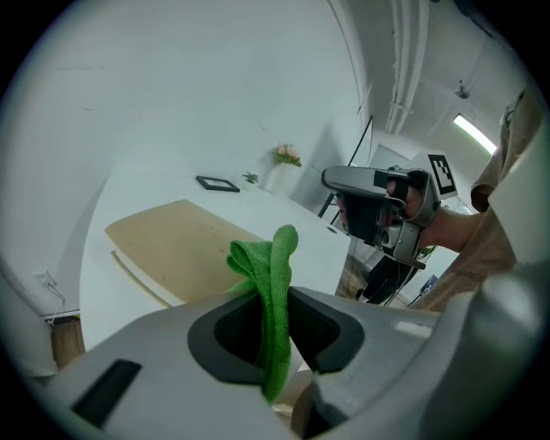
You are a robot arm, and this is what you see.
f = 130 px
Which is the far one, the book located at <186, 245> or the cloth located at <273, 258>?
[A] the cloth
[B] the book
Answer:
[B] the book
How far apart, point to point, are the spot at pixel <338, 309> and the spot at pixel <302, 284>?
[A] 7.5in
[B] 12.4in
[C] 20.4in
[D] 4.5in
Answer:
[A] 7.5in
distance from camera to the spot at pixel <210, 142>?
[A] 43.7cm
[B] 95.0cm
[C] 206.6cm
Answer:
[A] 43.7cm
